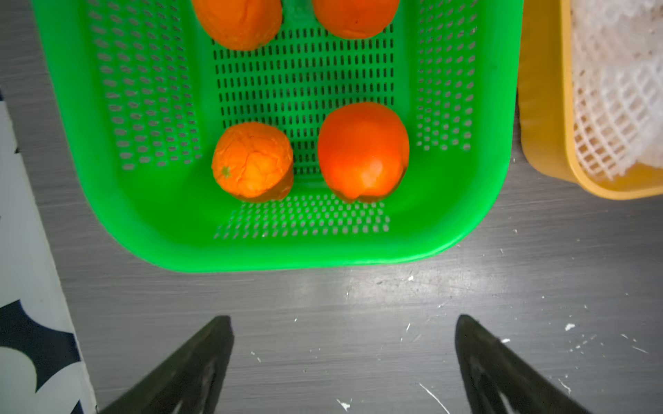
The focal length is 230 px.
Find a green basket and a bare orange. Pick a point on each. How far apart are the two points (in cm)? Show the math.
Green basket: pixel (153, 89), depth ≈ 18.1 cm
Bare orange: pixel (242, 23), depth ≈ 16.7 cm
Offset in the image plane ≈ 8.5 cm
Depth offset = 18.1 - 16.7 = 1.4 cm
Straight-line distance = √(offset in the image plane² + depth offset²) = √(8.5² + 1.4²) = 8.6 cm
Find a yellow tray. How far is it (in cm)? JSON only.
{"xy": [544, 75], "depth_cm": 17.3}
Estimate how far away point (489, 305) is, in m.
0.260
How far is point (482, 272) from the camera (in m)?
0.253
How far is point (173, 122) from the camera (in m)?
0.197
